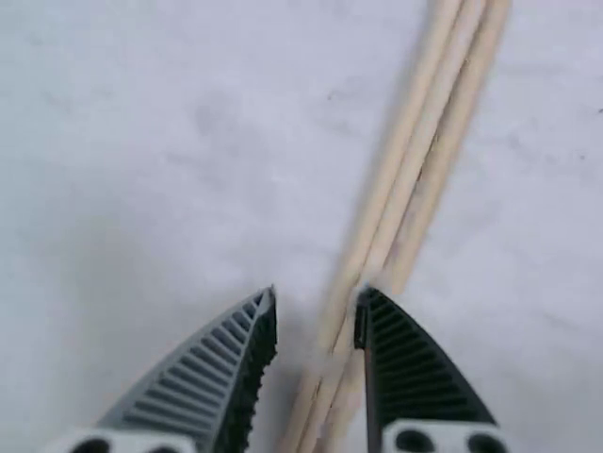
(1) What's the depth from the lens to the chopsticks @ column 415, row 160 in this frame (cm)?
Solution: 12.9cm.
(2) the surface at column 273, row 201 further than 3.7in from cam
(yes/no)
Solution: Yes.
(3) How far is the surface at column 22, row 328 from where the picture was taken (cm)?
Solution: 16.1cm.
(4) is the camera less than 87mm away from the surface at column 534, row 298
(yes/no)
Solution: No.
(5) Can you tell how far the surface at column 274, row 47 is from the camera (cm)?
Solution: 12.3cm.
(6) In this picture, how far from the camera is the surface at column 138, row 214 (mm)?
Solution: 139mm.
